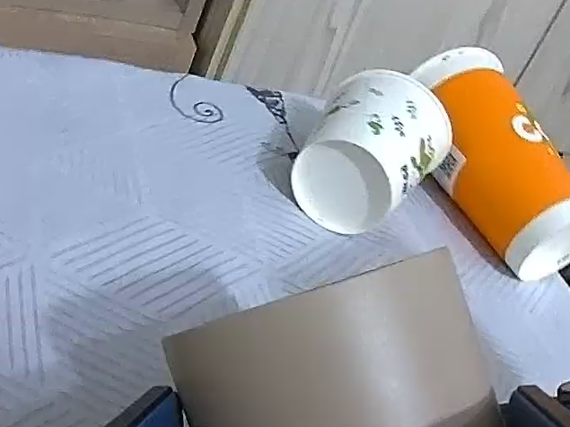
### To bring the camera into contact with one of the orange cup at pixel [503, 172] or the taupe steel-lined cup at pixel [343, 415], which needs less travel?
The taupe steel-lined cup

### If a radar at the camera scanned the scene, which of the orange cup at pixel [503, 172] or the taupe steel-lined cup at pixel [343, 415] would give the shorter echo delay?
The taupe steel-lined cup

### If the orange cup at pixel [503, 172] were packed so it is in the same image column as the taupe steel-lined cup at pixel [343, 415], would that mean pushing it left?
Yes

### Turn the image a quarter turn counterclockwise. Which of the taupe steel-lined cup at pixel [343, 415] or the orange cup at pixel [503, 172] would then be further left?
The orange cup

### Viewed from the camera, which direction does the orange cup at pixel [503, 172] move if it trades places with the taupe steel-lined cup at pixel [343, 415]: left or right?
Left

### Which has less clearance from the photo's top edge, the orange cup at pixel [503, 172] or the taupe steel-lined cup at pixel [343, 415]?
The orange cup

